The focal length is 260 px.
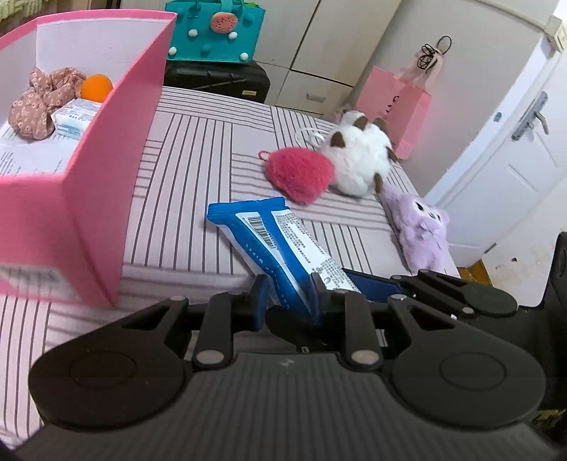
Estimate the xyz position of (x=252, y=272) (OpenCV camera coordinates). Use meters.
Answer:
(-0.024, 0.038, 0.185)

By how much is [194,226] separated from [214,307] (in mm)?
115

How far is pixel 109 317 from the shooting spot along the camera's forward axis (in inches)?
4.91

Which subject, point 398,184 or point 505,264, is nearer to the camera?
point 398,184

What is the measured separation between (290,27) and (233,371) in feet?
3.496

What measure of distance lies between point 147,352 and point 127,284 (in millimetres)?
108

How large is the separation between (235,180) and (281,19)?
875 millimetres

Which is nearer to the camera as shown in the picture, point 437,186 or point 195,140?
point 195,140

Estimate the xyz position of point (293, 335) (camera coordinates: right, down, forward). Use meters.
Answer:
(0.004, 0.058, 0.123)

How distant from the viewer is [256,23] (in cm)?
63.1

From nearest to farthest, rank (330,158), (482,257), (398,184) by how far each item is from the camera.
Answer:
(330,158) < (398,184) < (482,257)

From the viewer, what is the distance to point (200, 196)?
21.2cm

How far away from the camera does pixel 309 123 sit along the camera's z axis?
369 millimetres

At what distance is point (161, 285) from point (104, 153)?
9.3cm

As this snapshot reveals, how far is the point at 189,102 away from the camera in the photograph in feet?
0.975

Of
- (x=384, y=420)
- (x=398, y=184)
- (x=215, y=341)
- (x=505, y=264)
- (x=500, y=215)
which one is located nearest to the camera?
(x=384, y=420)

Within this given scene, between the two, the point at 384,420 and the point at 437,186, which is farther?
the point at 437,186

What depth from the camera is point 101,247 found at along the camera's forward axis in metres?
0.101

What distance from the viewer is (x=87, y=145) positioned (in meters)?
0.070

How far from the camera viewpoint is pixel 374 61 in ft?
3.249

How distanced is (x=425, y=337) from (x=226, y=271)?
0.141 meters

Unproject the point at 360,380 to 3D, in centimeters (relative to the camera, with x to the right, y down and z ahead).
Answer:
(1.7, 3.7, 5.1)

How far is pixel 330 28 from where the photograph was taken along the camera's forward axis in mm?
841
